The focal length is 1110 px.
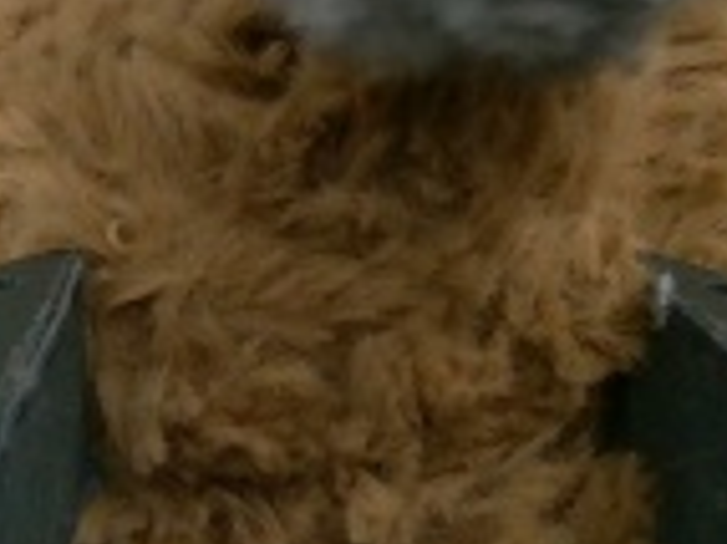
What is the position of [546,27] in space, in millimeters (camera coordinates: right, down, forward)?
(15, -21, 96)

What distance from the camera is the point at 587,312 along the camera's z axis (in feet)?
0.31

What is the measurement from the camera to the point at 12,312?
83 mm

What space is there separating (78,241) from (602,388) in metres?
0.05

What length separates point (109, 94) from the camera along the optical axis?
0.10 m

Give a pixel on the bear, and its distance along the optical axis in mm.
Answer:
[394,282], 93 mm

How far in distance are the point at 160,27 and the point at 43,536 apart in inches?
1.75

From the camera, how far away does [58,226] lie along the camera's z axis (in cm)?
9.6

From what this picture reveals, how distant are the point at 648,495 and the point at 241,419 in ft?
0.11

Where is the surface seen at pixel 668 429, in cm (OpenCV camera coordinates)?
(2.4, 1.3, 9.3)

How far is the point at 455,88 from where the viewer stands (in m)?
0.09

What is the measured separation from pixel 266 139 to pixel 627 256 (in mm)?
32

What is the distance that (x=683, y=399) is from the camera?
90 mm

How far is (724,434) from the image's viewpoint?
85mm

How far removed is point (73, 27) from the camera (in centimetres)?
9.8
